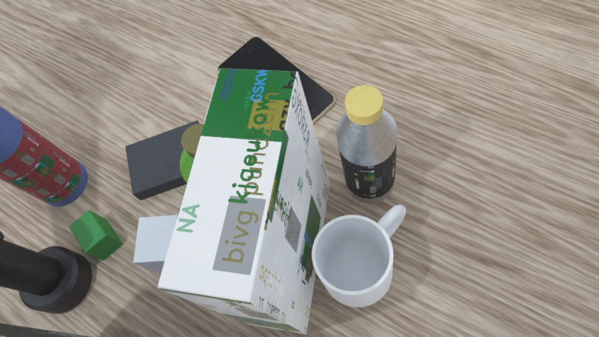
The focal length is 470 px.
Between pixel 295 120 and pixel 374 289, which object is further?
pixel 374 289

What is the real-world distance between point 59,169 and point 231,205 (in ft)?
1.086

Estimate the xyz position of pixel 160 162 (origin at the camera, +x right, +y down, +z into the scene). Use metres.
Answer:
(-0.166, -0.008, 0.554)

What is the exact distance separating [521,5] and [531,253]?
1.041 feet

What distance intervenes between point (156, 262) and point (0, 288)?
0.717 ft

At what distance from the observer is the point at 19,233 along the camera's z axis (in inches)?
22.49

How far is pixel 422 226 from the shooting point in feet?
1.610

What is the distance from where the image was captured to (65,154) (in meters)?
0.558

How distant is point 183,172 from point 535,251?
0.355m

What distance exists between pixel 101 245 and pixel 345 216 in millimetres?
278

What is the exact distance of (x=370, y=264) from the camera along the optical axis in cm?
48.0

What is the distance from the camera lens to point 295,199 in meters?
0.365

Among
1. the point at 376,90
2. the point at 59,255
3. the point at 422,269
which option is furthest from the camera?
the point at 59,255

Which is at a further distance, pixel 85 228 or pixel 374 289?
pixel 85 228

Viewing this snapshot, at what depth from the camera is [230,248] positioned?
0.290 metres

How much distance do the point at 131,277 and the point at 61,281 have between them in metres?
0.070

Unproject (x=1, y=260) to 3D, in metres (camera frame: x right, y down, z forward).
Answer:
(-0.269, 0.083, 0.419)

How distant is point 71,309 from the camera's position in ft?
1.685

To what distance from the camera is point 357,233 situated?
18.56 inches

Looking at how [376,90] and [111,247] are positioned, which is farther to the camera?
[111,247]

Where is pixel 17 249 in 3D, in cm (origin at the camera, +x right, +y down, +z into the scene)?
(-26.9, 7.7, 44.3)

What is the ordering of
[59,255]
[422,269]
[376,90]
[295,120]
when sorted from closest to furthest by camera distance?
[295,120], [376,90], [422,269], [59,255]

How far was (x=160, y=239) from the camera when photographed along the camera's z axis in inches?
18.99
